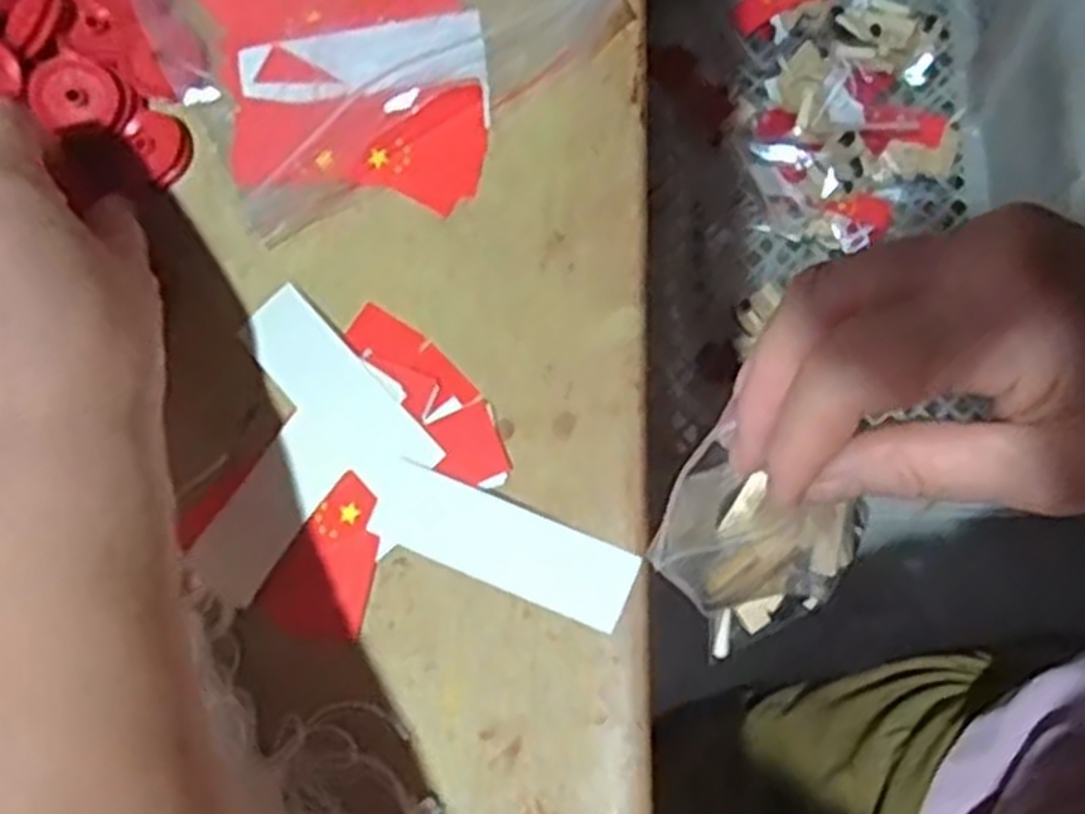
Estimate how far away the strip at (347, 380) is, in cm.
34.8
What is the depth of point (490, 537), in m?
0.334
